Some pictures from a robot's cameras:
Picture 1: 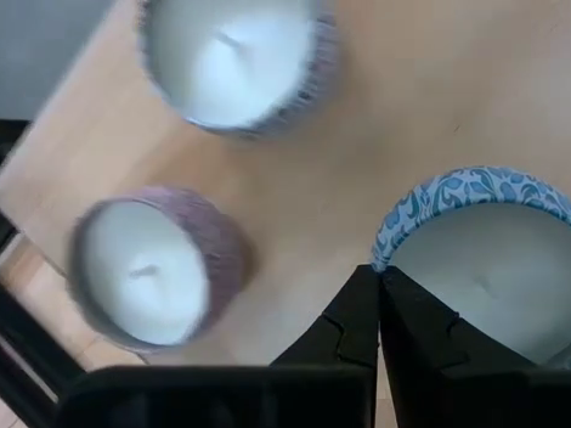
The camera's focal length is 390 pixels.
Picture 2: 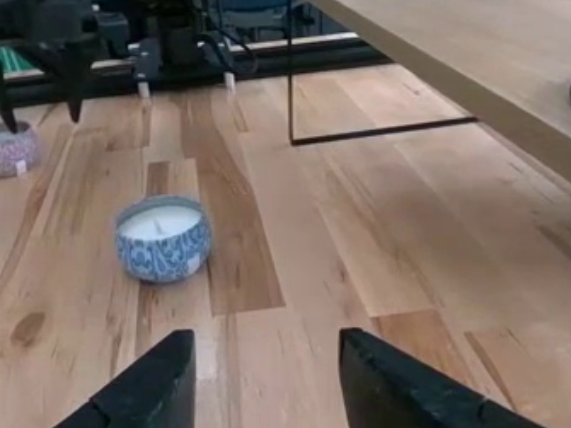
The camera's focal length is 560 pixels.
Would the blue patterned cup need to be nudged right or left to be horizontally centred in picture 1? left
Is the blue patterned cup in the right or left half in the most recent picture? left
